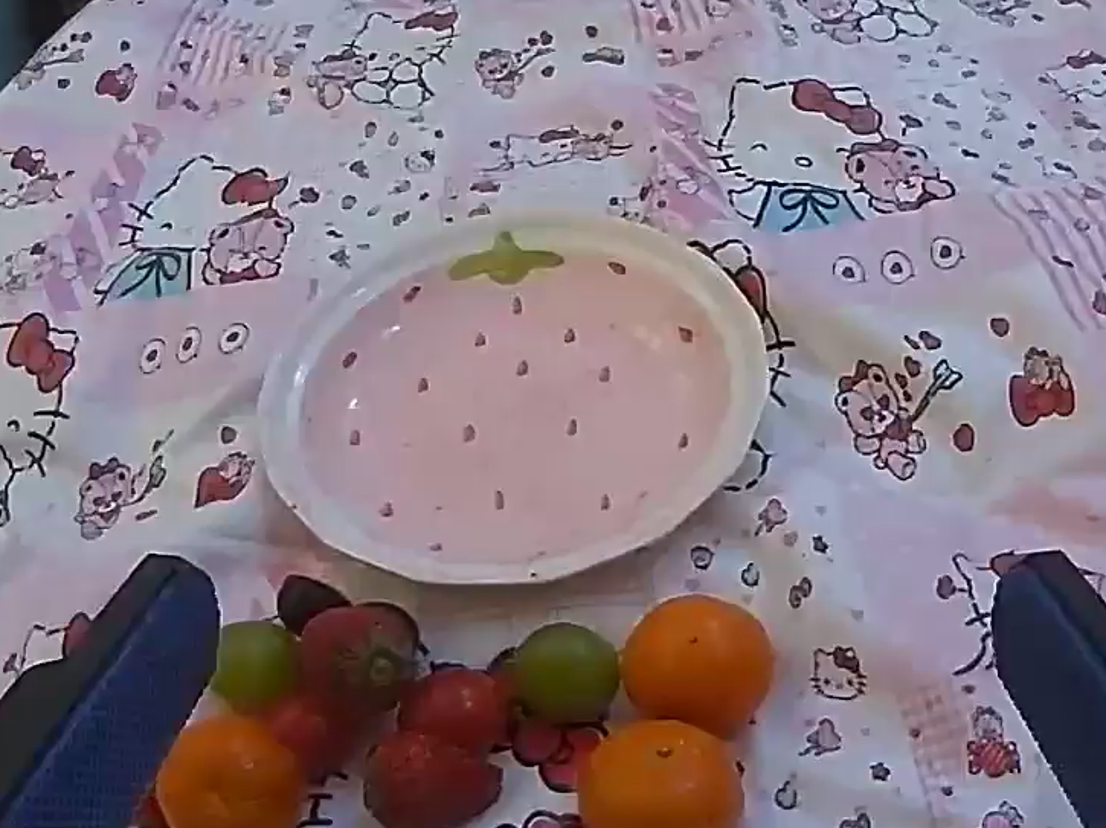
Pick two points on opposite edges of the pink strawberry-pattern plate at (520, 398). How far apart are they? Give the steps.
True span ~ 19.7 cm
Edges: (263, 398), (765, 398)
Apparent span = 765 - 263 = 502 px
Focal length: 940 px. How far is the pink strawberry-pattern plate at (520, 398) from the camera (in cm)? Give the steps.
Depth = focal length * true span / apparent span = 940 * 19.7 / 502 = 36.9 cm
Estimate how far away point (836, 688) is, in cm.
26.1
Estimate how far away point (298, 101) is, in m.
0.563
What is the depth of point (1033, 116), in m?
0.467
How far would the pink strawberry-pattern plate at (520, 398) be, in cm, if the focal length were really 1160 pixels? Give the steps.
Depth = focal length * true span / apparent span = 1160 * 19.7 / 502 = 45.5 cm
